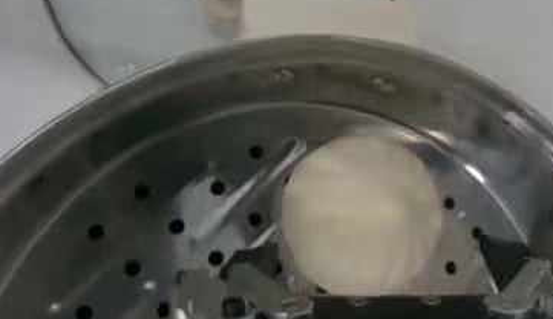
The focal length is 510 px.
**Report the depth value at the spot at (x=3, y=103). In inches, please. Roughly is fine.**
15 in.

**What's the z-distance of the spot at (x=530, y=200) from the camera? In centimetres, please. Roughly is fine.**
24 cm.

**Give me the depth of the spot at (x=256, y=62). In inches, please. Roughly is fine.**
7 in.

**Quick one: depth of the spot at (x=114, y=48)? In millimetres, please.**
403 mm.

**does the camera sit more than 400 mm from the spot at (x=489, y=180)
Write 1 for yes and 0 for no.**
0

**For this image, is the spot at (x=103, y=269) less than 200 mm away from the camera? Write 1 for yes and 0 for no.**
0

